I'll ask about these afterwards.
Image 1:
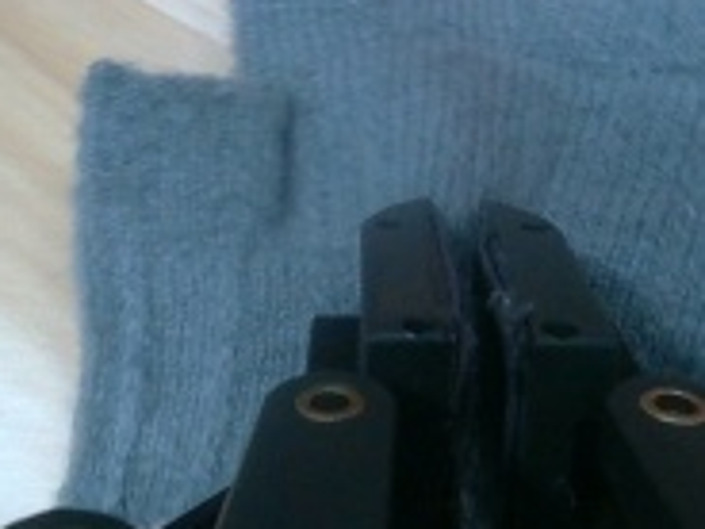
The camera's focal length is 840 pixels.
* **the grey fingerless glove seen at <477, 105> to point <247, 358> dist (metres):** 0.041
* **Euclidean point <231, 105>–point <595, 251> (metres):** 0.048
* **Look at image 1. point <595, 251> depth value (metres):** 0.093
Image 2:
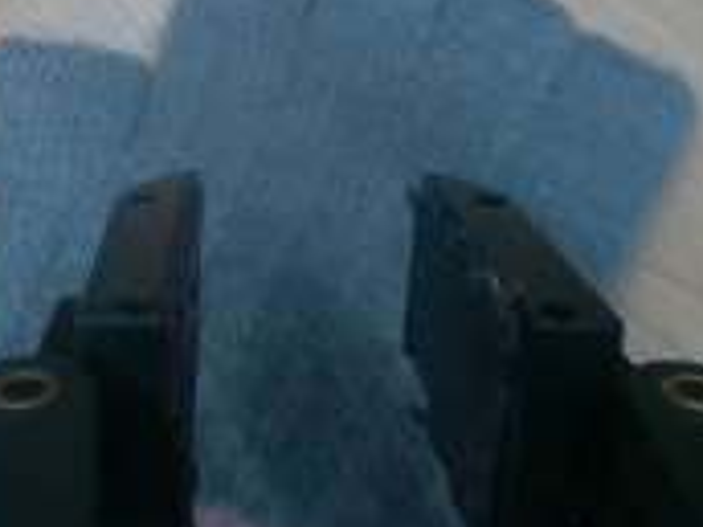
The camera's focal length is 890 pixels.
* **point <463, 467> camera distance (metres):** 0.086
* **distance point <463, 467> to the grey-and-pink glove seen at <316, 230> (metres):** 0.051
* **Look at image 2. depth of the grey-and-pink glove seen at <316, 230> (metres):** 0.128
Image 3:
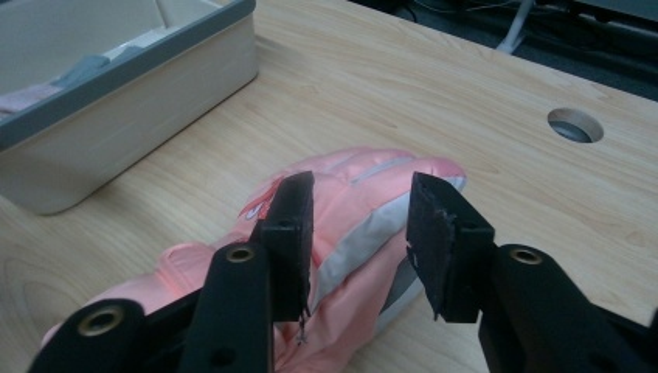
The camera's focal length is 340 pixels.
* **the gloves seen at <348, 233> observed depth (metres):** 0.127
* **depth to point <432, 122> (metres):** 0.328
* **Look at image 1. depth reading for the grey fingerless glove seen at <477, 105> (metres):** 0.099
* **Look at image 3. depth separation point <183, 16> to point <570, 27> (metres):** 1.174
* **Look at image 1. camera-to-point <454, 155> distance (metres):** 0.098
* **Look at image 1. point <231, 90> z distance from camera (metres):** 0.106
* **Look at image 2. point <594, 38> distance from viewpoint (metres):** 0.169
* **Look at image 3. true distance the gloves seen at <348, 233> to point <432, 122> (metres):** 0.235
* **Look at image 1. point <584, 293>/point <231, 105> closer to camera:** point <584, 293>
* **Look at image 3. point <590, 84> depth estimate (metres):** 0.365
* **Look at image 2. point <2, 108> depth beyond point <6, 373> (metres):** 0.077
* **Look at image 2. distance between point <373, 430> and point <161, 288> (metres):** 0.045
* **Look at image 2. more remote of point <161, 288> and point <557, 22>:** point <557, 22>
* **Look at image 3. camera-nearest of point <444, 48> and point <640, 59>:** point <444, 48>
